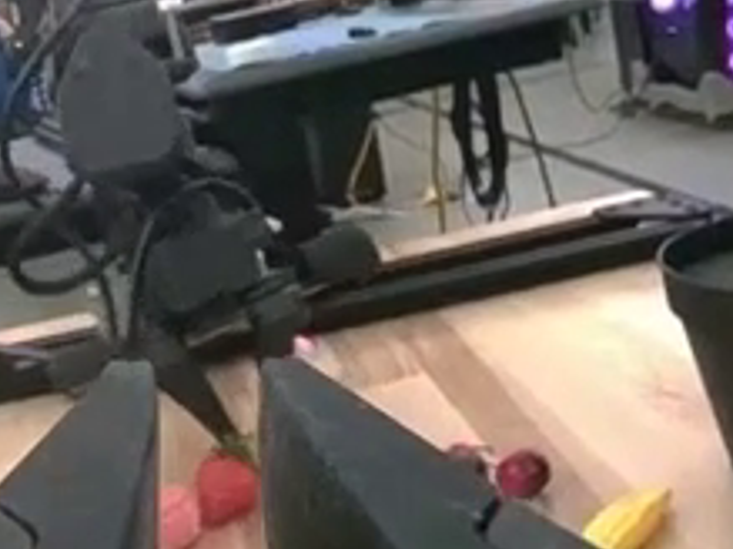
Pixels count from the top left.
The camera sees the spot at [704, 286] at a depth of 49.2 centimetres.
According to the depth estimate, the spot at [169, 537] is 52.2 centimetres from the camera.
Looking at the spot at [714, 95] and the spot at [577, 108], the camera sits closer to the spot at [714, 95].
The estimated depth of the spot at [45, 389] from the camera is 74.2 centimetres.
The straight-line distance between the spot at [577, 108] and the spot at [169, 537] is 491.7 centimetres.
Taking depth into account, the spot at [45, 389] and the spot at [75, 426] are 69.2 centimetres apart.
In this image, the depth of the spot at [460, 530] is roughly 7.3 centimetres.
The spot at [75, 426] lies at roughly 8.4 centimetres from the camera.
